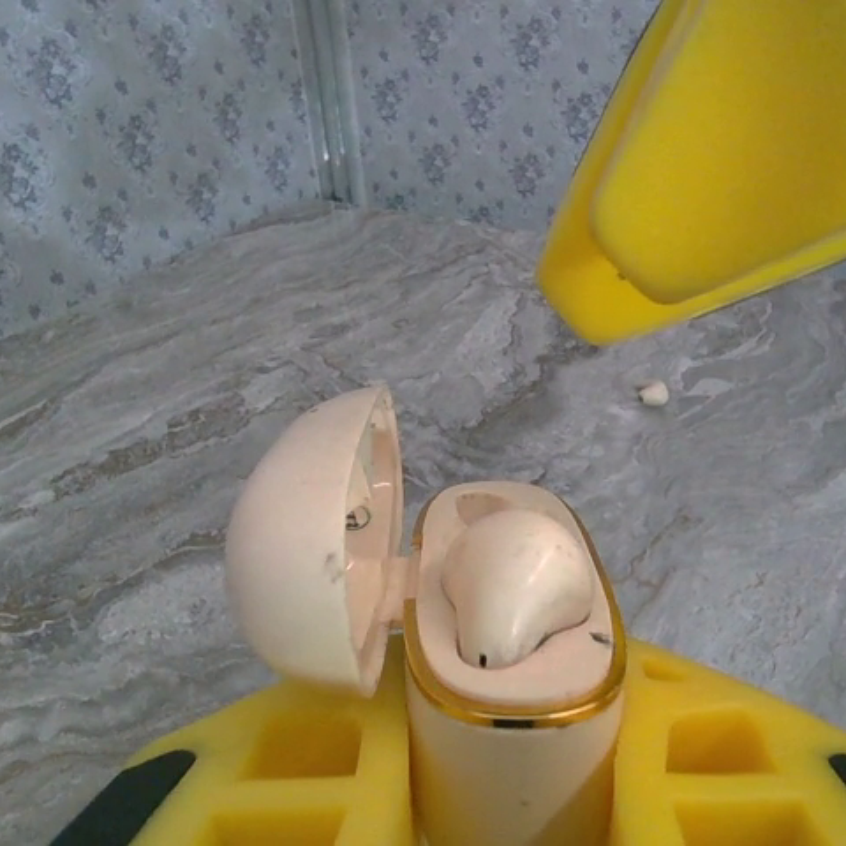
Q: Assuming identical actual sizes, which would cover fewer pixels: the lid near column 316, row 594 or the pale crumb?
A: The pale crumb.
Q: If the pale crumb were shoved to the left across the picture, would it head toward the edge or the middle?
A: The middle.
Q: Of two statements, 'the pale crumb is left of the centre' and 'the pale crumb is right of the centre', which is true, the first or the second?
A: The second.
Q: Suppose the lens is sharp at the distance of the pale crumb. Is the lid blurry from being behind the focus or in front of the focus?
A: In front of the focus.
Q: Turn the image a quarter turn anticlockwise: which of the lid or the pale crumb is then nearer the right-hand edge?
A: The lid.
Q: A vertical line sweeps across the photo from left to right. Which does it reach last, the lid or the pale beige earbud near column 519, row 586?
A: The pale beige earbud.
